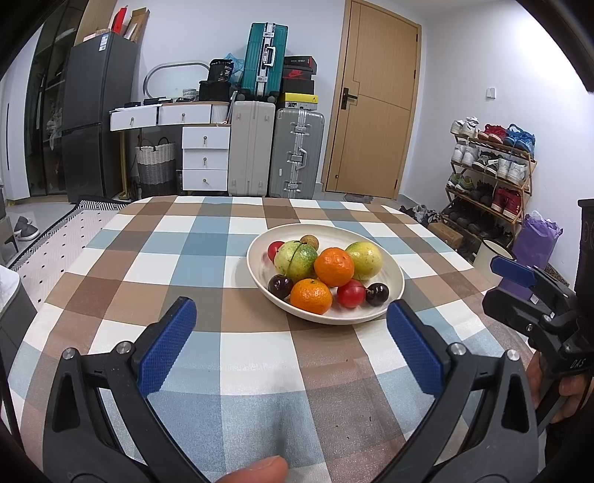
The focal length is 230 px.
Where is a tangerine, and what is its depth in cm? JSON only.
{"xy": [335, 267], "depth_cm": 25.6}
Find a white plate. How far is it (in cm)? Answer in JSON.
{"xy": [260, 267], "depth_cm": 32.2}
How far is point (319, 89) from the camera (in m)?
2.29
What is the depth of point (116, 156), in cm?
184.0
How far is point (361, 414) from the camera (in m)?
0.15
